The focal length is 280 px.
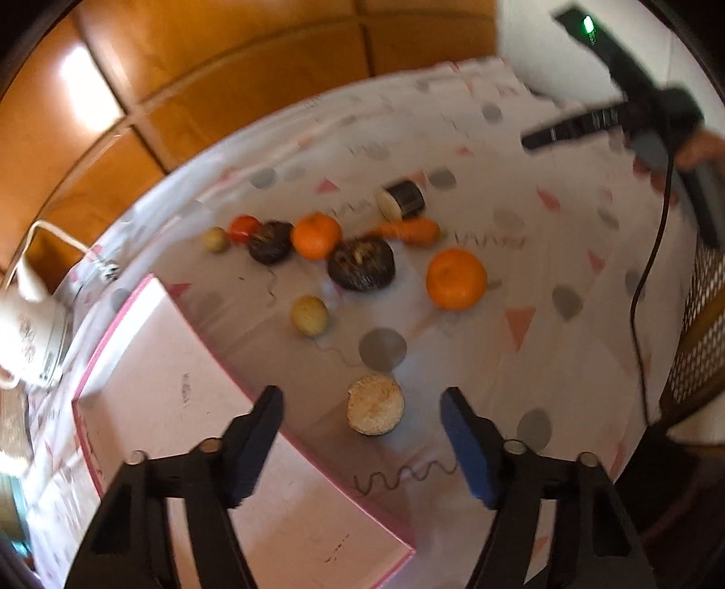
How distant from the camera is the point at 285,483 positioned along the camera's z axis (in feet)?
0.465

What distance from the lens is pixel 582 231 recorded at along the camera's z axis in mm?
196

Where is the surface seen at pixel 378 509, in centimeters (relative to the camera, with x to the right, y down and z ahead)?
(1.0, 10.7, 12.7)

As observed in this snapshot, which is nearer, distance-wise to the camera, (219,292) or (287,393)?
(287,393)

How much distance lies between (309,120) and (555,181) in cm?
34.7

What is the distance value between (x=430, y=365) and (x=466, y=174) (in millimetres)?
207

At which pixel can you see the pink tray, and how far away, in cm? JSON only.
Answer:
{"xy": [190, 376], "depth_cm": 18.4}

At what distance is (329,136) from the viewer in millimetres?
295

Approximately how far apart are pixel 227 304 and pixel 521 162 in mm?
345

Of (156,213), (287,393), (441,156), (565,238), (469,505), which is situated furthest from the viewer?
(156,213)

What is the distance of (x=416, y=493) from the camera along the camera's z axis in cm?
13.2

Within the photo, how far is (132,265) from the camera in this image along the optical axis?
0.758ft

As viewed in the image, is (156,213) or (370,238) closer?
(370,238)

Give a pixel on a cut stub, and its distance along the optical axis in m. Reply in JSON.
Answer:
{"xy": [375, 404], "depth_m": 0.140}

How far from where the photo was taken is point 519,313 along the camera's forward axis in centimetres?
17.2

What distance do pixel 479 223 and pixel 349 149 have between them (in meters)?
0.185

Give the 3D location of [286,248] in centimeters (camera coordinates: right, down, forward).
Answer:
(-6.0, -5.4, 21.8)

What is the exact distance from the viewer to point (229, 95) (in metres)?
0.281

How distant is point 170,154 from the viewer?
296mm
